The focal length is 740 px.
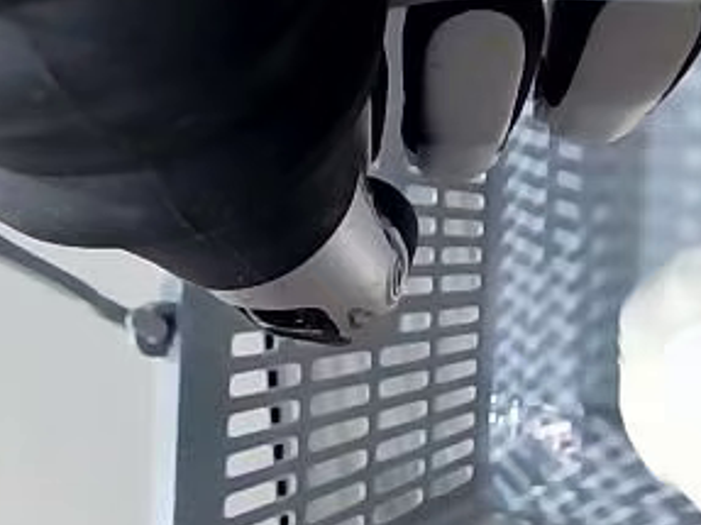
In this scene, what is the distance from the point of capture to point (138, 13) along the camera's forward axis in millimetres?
51

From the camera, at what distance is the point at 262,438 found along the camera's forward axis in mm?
254

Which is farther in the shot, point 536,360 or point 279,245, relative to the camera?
point 536,360

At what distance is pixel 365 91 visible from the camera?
0.073 m

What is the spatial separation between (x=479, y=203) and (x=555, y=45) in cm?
26.3

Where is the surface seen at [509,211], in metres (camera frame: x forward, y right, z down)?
(0.348, 0.074, -0.025)

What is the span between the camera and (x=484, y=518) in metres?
0.346

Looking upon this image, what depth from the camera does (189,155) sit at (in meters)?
0.065

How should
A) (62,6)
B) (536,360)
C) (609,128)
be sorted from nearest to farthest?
(62,6), (609,128), (536,360)

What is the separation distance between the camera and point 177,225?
0.239ft

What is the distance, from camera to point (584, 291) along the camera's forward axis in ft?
1.095

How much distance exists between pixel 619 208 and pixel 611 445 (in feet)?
0.342

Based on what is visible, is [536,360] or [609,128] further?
[536,360]

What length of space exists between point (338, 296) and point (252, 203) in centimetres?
3.2

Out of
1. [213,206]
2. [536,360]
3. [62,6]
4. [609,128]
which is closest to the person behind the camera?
[62,6]

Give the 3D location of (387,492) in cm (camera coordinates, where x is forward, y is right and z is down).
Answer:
(31.2, 1.5, 9.6)

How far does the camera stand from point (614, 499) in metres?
0.324

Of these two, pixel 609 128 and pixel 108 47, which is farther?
pixel 609 128

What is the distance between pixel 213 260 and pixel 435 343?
0.852 feet

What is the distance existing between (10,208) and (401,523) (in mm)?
276

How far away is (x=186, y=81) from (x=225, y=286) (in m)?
0.034

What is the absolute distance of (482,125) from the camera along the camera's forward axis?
0.092 m

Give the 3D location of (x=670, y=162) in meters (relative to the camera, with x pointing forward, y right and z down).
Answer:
(0.308, 0.132, -0.042)
